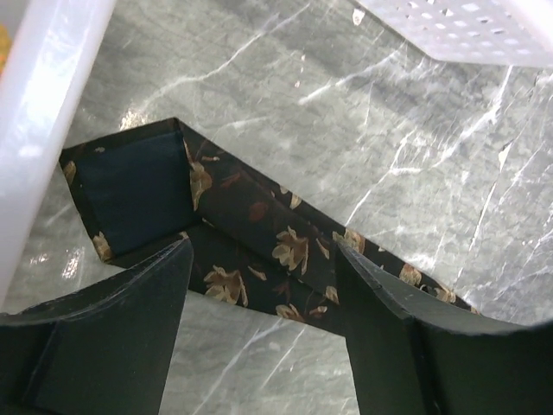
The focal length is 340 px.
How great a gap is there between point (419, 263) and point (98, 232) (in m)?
0.224

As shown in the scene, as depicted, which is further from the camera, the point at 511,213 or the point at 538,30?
the point at 511,213

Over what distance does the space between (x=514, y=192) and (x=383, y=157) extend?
0.500 feet

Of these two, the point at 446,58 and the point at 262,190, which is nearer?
the point at 262,190

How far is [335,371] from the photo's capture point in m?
0.245

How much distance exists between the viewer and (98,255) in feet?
0.556

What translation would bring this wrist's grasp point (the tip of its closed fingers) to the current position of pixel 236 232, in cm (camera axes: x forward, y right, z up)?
(3.9, -1.6, 0.5)

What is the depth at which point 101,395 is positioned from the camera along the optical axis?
0.077 meters

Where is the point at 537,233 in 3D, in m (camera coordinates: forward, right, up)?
(0.319, 0.250, -0.023)

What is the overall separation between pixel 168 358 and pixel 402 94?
21.5 centimetres

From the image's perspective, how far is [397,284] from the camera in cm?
9.7

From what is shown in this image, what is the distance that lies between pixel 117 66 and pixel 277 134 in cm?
9.1

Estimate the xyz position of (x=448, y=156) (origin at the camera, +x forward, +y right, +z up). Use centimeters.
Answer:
(25.8, 13.3, 4.1)

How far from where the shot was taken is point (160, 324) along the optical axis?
0.112 metres

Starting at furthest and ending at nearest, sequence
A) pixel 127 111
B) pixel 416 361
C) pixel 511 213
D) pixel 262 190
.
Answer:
pixel 511 213 → pixel 262 190 → pixel 127 111 → pixel 416 361

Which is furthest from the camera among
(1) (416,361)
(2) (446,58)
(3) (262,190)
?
(2) (446,58)

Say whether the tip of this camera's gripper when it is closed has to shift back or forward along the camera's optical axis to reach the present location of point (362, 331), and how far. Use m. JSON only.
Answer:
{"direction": "back", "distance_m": 0.045}

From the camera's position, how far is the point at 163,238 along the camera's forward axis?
0.178 meters

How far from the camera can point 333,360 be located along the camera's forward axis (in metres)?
0.243

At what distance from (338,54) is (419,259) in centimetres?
16.3

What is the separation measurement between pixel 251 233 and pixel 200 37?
0.108m

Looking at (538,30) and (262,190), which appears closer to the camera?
(538,30)

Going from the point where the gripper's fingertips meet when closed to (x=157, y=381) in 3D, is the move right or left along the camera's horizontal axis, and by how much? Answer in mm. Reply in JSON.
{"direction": "left", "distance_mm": 33}

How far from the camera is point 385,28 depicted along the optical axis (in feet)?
0.726

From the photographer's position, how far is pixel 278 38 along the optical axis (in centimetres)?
19.3

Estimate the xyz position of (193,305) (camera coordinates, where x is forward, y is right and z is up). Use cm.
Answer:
(19.6, -4.8, -5.6)

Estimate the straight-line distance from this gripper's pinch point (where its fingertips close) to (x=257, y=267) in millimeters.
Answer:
55
